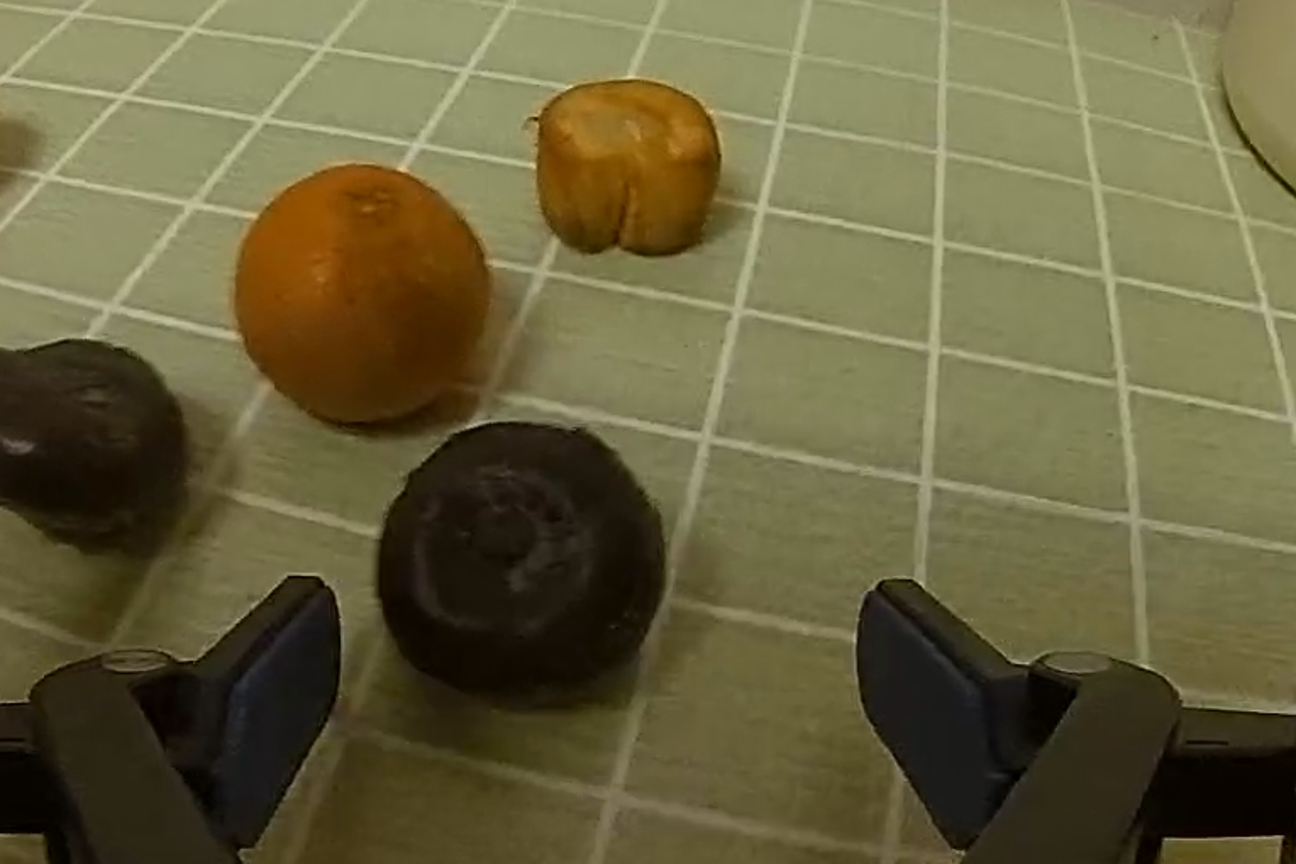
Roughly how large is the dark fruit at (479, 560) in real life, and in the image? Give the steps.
Physical size ≈ 4.0 cm
Endpoints: (375, 560), (666, 560)
Size in pixels = 666 − 375 = 291 px
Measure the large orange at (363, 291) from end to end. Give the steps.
Physical size ≈ 4.3 cm
Endpoints: (363, 165), (363, 427)
Size in pixels = 427 − 165 = 262 px
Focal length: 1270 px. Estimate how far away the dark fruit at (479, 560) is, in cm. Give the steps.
Depth = focal length × physical size / size in pixels = 1270 × 4.0 / 291 = 17.5 cm
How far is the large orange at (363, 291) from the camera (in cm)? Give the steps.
Depth = focal length × physical size / size in pixels = 1270 × 4.3 / 262 = 20.8 cm
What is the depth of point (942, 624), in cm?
11.5
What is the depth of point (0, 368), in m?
0.18
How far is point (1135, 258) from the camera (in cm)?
26.4
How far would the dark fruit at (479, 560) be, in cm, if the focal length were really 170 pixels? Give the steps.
Depth = focal length × physical size / size in pixels = 170 × 4.0 / 291 = 2.3 cm
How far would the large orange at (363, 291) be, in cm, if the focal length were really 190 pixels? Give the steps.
Depth = focal length × physical size / size in pixels = 190 × 4.3 / 262 = 3.1 cm
